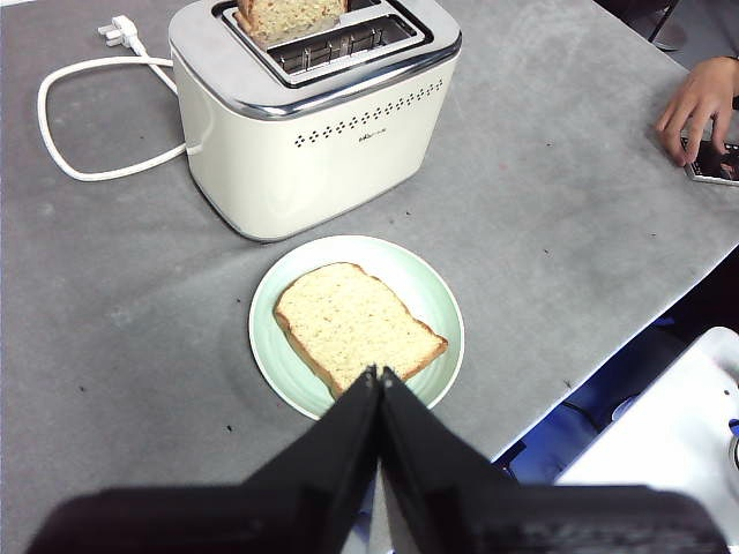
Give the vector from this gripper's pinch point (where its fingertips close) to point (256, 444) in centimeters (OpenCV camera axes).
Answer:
(-9.9, 11.1, 30.1)

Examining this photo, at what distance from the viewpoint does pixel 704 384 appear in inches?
21.10

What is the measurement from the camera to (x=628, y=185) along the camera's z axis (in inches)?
27.05

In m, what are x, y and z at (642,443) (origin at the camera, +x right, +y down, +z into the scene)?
(0.246, 0.155, 0.489)

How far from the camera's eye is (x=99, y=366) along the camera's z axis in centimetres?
44.5

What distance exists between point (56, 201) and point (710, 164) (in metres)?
0.805

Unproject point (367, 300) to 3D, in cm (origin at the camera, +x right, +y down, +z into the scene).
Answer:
(-1.0, 2.2, 50.5)

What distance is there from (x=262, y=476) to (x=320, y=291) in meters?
0.419

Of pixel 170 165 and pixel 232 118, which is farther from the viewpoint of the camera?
pixel 170 165

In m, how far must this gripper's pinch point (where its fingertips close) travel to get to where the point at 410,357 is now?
0.351

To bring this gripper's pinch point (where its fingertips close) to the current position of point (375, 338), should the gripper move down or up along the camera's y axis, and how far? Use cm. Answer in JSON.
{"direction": "down", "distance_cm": 3.0}

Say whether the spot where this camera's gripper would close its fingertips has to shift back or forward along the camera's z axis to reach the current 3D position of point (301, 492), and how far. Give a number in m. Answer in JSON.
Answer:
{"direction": "back", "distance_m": 0.076}

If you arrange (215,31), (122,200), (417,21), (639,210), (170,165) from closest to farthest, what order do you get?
(215,31) < (417,21) < (122,200) < (170,165) < (639,210)

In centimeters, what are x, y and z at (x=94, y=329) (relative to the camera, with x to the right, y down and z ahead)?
(-24.8, 4.5, 46.0)

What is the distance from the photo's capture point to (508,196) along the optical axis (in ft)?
2.090

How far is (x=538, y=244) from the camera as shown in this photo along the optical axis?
1.983 feet

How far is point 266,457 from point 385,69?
0.334 metres

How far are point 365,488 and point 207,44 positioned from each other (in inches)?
16.11

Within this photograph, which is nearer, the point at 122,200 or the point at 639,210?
the point at 122,200

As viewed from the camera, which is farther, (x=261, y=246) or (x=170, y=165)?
(x=170, y=165)

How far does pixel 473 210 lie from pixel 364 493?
1.763 ft

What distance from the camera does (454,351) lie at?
48.3cm

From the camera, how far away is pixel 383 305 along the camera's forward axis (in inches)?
19.96

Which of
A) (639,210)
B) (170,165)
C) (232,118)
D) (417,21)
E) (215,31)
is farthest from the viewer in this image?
(639,210)

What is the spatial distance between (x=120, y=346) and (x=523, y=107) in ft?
1.942

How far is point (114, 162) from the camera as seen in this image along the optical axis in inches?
22.15

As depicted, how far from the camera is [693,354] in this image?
0.556 metres
